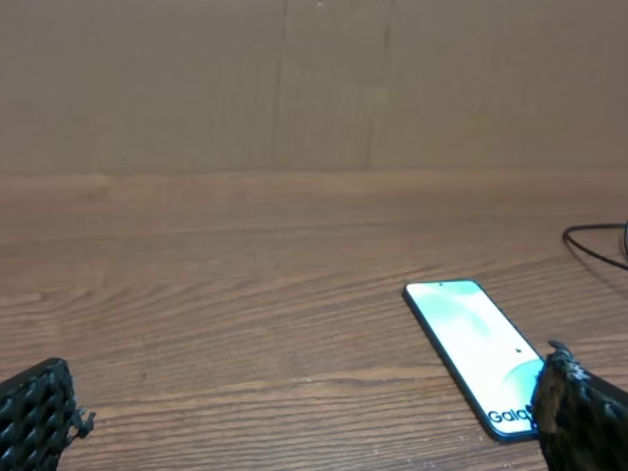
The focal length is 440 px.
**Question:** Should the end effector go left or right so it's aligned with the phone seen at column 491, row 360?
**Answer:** Right.

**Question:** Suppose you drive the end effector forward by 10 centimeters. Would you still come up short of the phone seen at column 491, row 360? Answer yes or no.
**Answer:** Yes.

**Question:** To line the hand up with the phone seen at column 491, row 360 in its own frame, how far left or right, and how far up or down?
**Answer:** 15.1 centimeters right, 16.3 centimeters down.

